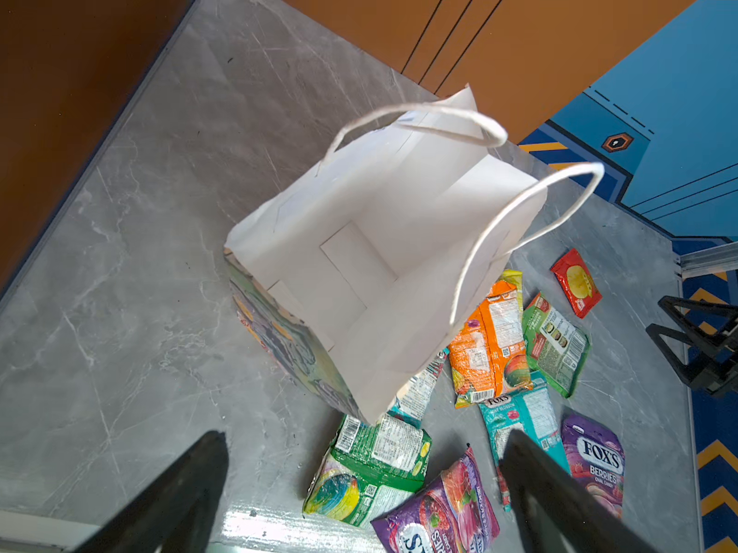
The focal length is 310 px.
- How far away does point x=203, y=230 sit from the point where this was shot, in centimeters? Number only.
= 39.0
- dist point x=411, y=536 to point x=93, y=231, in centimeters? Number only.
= 49.5
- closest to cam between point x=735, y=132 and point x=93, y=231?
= point x=93, y=231
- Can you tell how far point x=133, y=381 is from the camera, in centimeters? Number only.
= 33.6
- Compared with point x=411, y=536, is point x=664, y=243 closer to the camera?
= nope
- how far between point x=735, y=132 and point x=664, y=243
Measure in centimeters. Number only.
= 31.6
